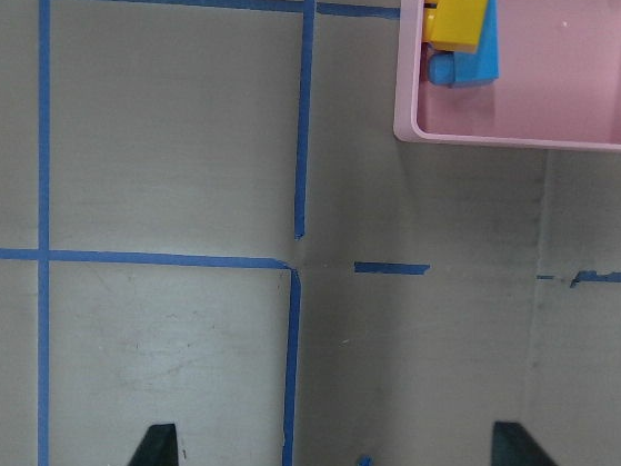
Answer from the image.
the spot at [49, 122] depth estimate - 47.5 cm
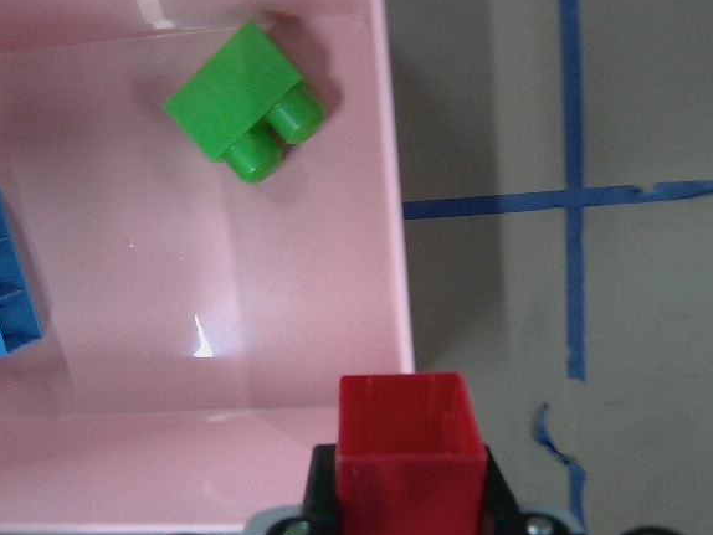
the spot at [661, 139] depth estimate - 30.0 cm
